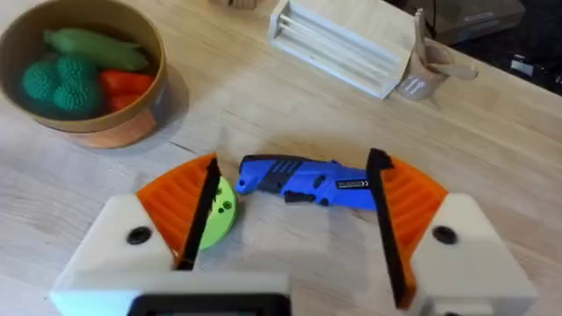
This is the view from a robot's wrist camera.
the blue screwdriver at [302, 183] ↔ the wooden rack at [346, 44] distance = 209 mm
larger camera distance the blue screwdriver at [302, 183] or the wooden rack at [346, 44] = The wooden rack
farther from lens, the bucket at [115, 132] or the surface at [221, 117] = The surface at [221, 117]
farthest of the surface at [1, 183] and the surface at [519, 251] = The surface at [519, 251]
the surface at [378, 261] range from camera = 377 mm
